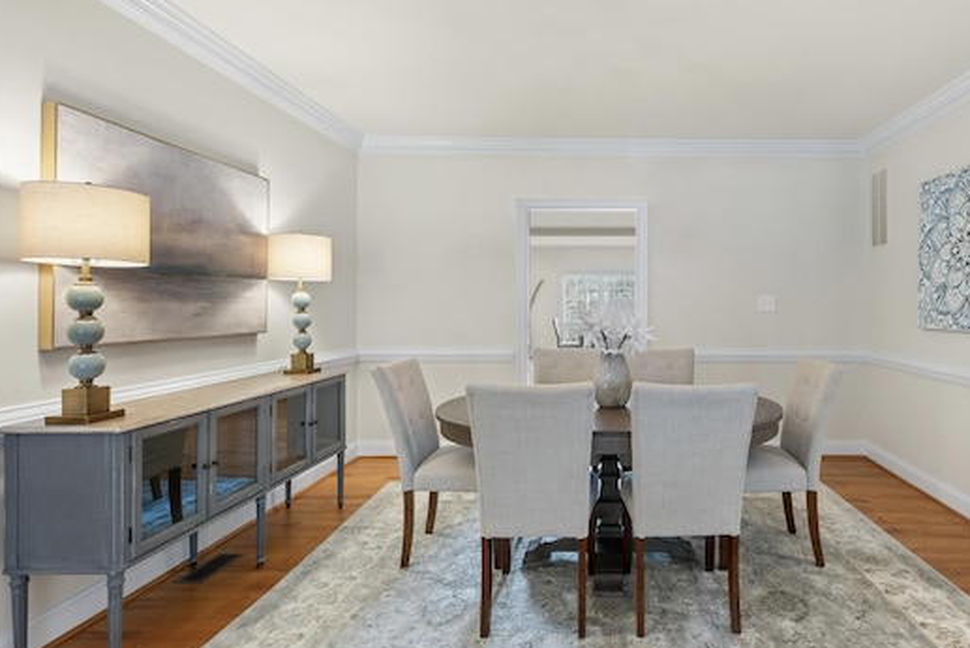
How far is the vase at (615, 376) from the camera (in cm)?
268.2
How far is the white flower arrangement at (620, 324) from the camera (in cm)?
260.5
